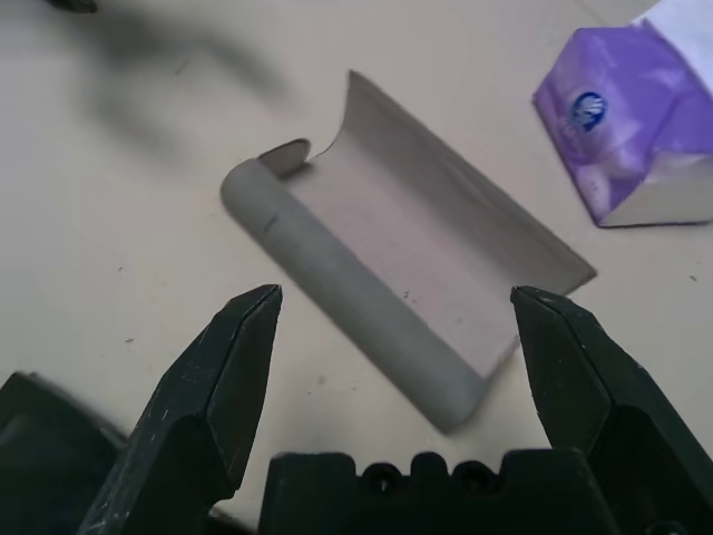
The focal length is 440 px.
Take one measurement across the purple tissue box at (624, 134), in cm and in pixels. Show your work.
Real size ≈ 12.9 cm
Endpoints: (619, 28), (629, 225)
Apparent size = √((629 − 619)² + (225 − 28)²) = 197 px
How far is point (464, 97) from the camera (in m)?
0.32
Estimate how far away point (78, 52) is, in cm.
26.2
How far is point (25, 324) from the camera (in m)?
0.18
